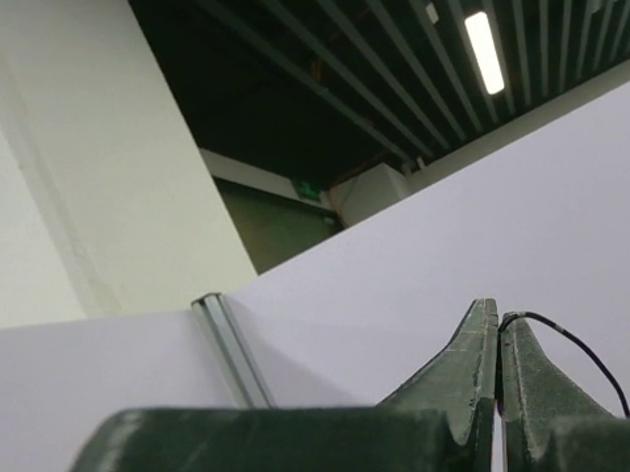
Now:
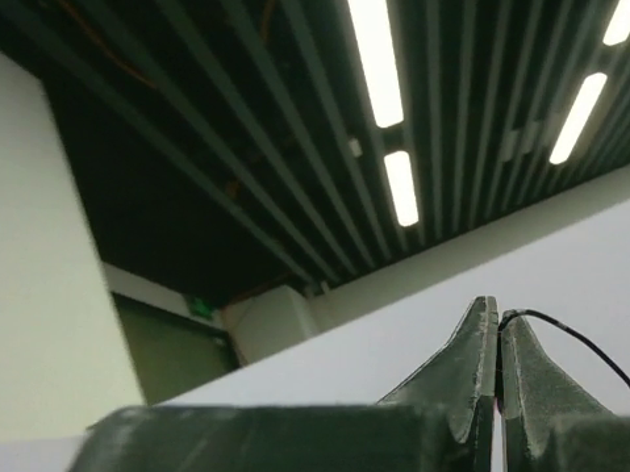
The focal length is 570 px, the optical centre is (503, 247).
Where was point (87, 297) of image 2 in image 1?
[198, 191]
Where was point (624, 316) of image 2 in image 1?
out of view
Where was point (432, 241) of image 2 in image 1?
[522, 108]
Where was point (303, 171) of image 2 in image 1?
[382, 45]
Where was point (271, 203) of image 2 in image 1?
[357, 81]
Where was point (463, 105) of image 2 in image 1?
out of view
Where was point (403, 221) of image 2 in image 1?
[490, 88]
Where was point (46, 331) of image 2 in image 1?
[163, 219]
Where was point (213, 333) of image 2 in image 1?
[323, 213]
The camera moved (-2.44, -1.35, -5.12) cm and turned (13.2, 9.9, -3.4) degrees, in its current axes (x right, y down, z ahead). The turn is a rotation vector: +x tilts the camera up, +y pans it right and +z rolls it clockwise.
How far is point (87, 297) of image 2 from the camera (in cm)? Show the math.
Same point in image 1: (198, 191)
Lens distortion: too large to triangulate
Depth ≈ 123.4 cm
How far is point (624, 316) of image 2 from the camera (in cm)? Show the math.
Same point in image 1: out of view, so can't triangulate
Depth ≈ 78.7 cm
